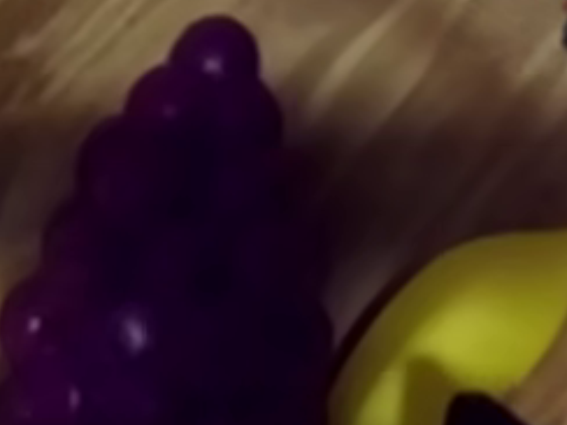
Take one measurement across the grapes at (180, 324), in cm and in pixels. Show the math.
Physical size ≈ 6.3 cm
Endpoints: (40, 255), (326, 396)
Size in the image = sqrt((326 - 40)^2 + (396 - 255)^2) = 319 px
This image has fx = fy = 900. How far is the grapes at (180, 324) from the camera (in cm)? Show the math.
Distance from the camera = focal length * physical size / size in the image = 900 * 6.3 / 319 = 17.8 cm
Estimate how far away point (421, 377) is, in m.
0.179
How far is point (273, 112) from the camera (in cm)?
18.2
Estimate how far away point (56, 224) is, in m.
0.180
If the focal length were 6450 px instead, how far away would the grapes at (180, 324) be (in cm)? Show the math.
Distance from the camera = focal length * physical size / size in the image = 6450 * 6.3 / 319 = 127.4 cm
